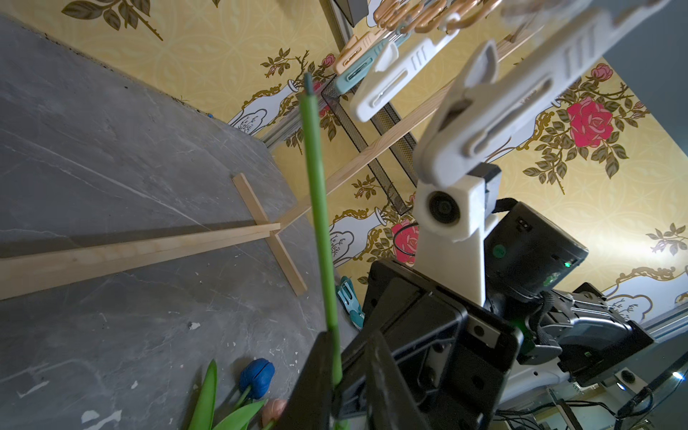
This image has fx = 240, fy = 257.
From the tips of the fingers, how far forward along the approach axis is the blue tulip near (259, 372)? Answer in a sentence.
To be level with the blue tulip near (259, 372), the gripper must still advance 4.3 inches.
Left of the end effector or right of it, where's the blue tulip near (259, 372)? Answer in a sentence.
To center on the blue tulip near (259, 372), the arm must translate left.
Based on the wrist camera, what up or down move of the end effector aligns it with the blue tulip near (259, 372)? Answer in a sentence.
Aligning the fingers with the blue tulip near (259, 372), as seen in the wrist camera, takes a vertical move of 8.0 inches down.
